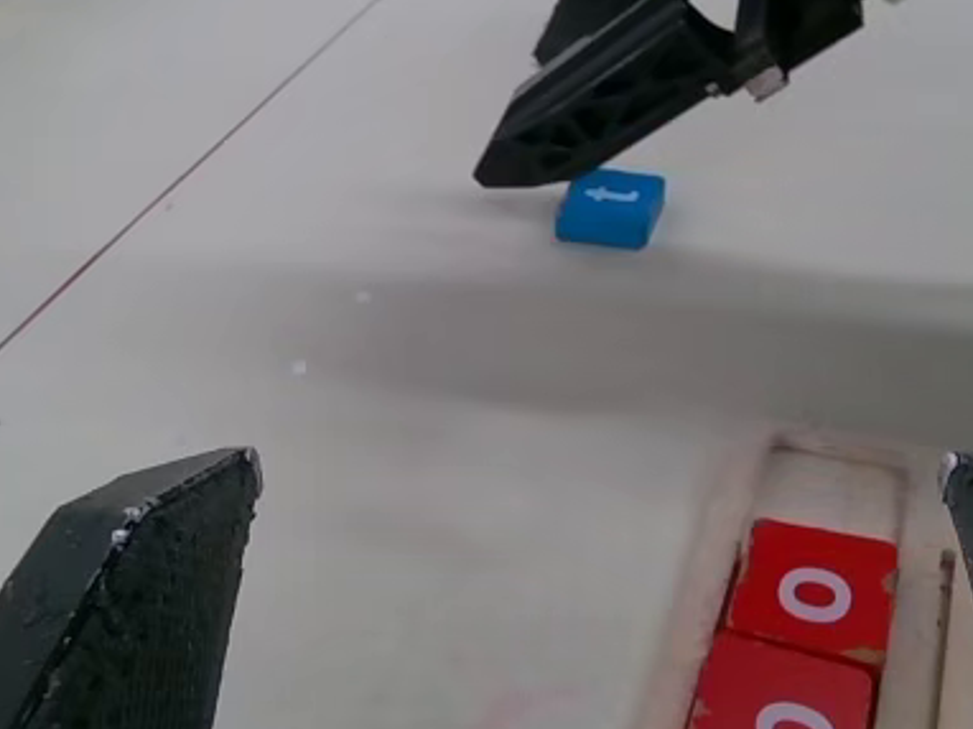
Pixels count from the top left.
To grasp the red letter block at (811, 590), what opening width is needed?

Around 0.030 meters, I'd say.

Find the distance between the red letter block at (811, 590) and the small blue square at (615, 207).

Approximately 0.146 meters.

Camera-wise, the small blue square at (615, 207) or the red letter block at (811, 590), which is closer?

Closer: the red letter block

